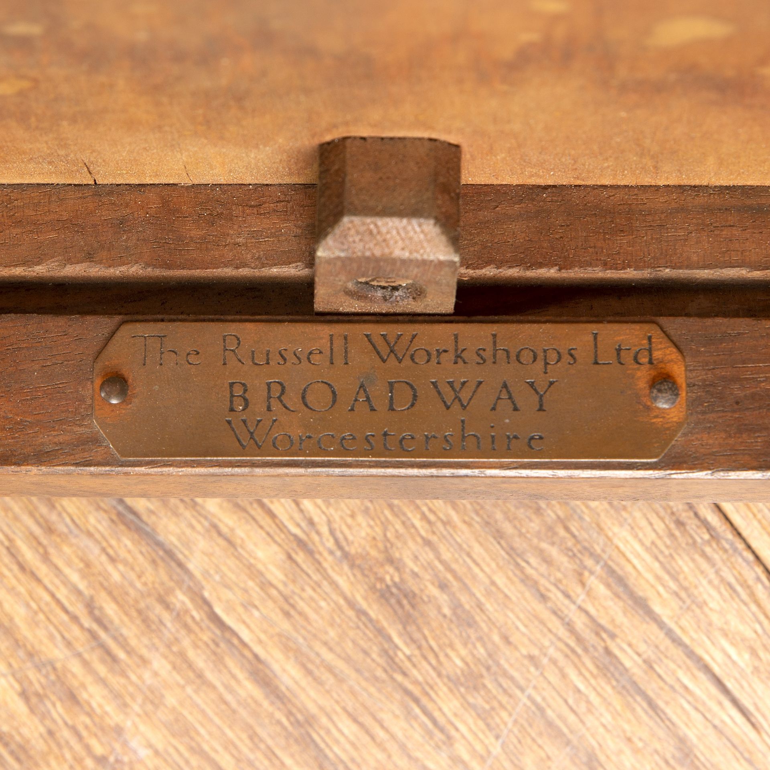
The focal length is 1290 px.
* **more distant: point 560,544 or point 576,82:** Point 560,544.
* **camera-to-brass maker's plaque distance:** 13.9 cm.
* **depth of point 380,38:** 11.7 cm.
